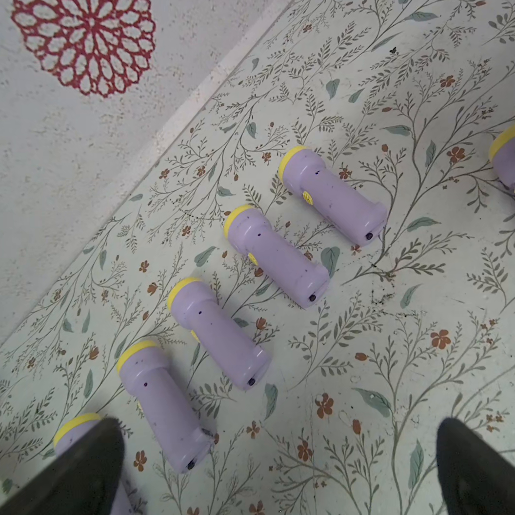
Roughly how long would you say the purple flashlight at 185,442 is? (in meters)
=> 0.125 metres
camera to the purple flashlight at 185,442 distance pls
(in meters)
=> 0.279 metres
